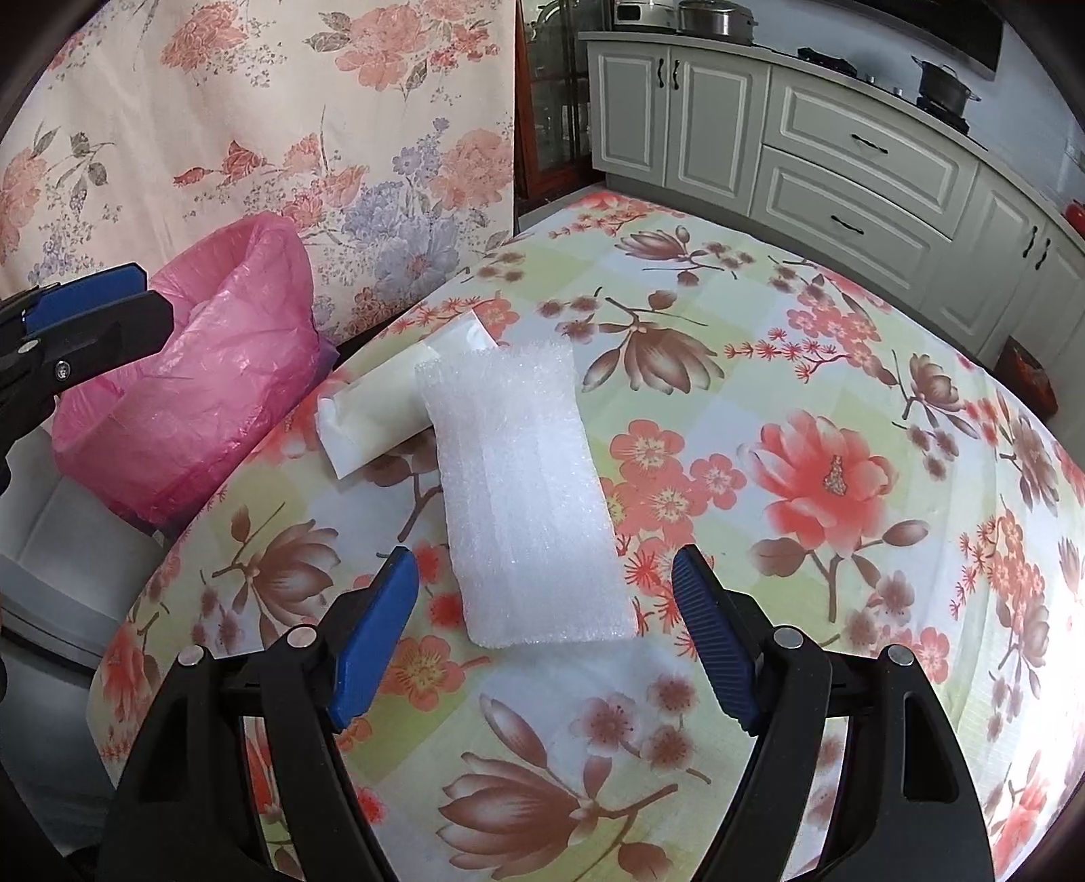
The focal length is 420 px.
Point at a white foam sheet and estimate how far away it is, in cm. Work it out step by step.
Pixel: (526, 499)
Opposite edges: (445, 509), (597, 476)
Size in pixels = √((597 − 445)² + (509 − 476)²) = 156 px
True size ≈ 5.0 cm
Depth = focal length × true size ÷ size in pixels = 420 × 5.0 ÷ 156 = 13.5 cm
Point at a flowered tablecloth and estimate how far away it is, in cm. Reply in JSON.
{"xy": [814, 421], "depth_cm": 17.5}
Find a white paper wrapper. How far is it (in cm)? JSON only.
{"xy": [390, 408], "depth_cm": 17.6}
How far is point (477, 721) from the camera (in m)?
0.12
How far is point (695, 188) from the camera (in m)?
1.34
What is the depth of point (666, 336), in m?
0.21
